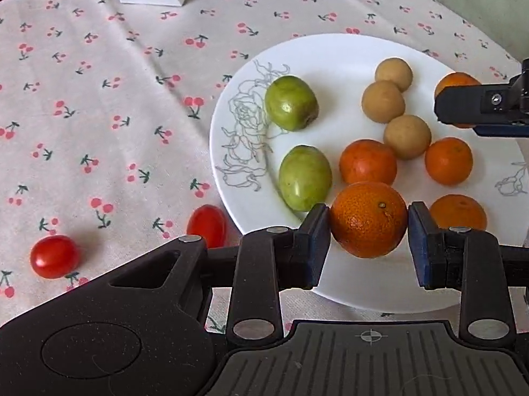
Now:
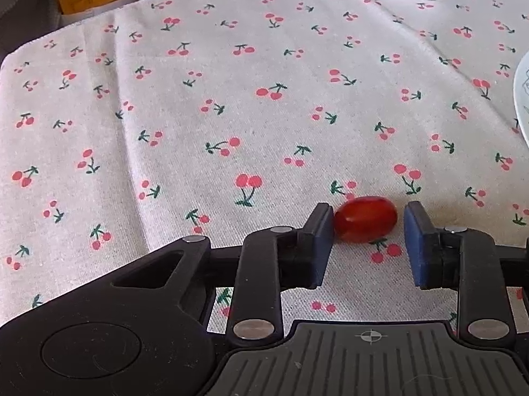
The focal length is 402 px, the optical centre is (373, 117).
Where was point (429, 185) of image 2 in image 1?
[119, 218]
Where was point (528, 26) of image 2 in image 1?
[277, 25]
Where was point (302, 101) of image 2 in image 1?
[28, 139]
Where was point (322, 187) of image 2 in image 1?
[33, 225]
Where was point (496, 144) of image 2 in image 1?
[195, 169]
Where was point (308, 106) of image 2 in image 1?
[32, 143]
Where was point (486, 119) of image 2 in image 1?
[190, 141]
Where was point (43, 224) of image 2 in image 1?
out of view
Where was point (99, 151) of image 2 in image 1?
out of view
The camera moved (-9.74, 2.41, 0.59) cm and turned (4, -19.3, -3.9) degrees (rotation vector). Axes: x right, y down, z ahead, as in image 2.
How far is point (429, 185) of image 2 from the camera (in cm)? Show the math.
In image 1: (119, 218)
Lens distortion: too large to triangulate
Depth by eye ≈ 19.4 cm
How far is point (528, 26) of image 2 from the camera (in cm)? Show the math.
In image 1: (277, 25)
Lens distortion: too large to triangulate
Depth by eye ≈ 32.0 cm
